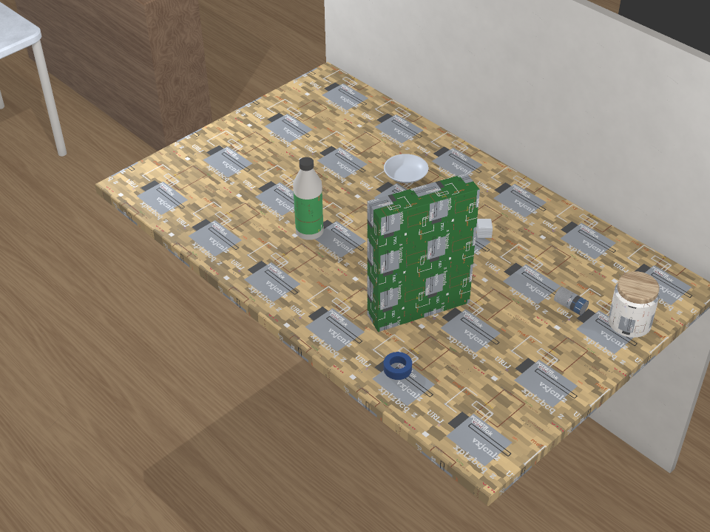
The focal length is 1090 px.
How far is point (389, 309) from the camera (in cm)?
211.6
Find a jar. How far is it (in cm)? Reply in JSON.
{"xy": [634, 304], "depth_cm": 206.8}
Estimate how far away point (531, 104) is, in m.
2.380
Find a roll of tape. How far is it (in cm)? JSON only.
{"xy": [397, 372], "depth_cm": 204.5}
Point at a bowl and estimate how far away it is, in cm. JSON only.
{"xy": [406, 168], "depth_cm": 251.7}
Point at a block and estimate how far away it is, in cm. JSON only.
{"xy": [484, 228], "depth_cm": 232.6}
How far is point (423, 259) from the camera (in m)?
2.061
